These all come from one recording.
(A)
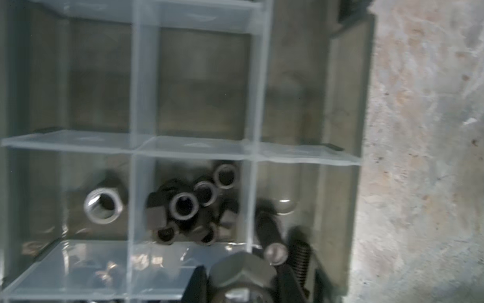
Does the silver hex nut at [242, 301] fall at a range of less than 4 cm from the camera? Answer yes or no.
no
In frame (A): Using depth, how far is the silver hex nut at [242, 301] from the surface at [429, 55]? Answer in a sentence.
The direct distance between the silver hex nut at [242, 301] and the surface at [429, 55] works out to 21.3 cm.
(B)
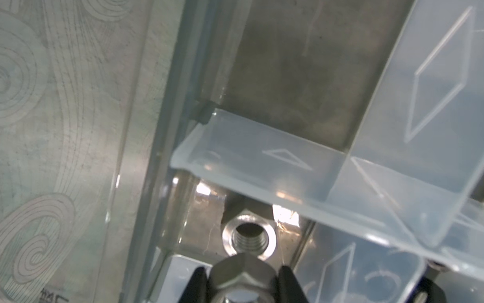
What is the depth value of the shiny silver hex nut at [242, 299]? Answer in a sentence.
The shiny silver hex nut at [242, 299] lies at roughly 9.8 cm from the camera.
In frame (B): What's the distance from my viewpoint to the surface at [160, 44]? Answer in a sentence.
The camera sees the surface at [160, 44] at a depth of 10.6 cm.
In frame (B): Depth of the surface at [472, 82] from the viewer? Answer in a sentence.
From the lens, the surface at [472, 82] is about 10.4 cm away.
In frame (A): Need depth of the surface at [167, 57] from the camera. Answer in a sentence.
Seen from the camera, the surface at [167, 57] lies at a depth of 18.0 cm.
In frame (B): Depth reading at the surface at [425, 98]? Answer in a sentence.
The distance from the camera to the surface at [425, 98] is 10.7 cm.
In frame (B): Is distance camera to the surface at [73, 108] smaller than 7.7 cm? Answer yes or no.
no
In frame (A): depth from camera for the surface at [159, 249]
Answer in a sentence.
The surface at [159, 249] sits 19.5 cm from the camera.
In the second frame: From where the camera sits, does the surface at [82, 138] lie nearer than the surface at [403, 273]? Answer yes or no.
no
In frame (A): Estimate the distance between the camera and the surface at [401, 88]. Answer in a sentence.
The image puts the surface at [401, 88] at a depth of 20.3 cm.
